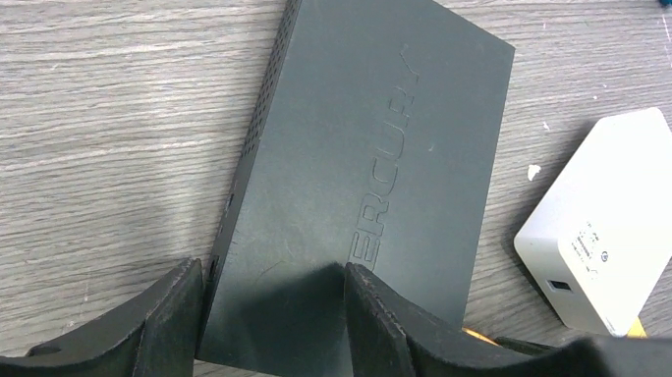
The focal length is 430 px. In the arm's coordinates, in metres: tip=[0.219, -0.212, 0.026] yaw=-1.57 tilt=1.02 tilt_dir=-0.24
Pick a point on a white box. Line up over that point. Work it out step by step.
White box: at (597, 239)
Going straight down, the gripper lands at: (273, 275)
Error right in the picture ≈ 0.152 m
Error up in the picture ≈ 0.015 m
Picture right, in the arm's axes = (cos(yaw), sin(yaw)) = (cos(-1.57), sin(-1.57)) = (0.001, -1.000)
Picture up, in the arm's axes = (-sin(yaw), cos(yaw)) = (1.000, 0.001)
Move = error right · picture right + error up · picture up = 0.152 · (0.001, -1.000) + 0.015 · (1.000, 0.001) = (0.015, -0.152) m
New position = tip + move = (0.219, -0.212) + (0.015, -0.152) = (0.234, -0.364) m
Length of the move = √(0.015² + (-0.152)²) = 0.153 m
Lined up already (within 0.02 m)? 0.153 ≥ 0.02, so no
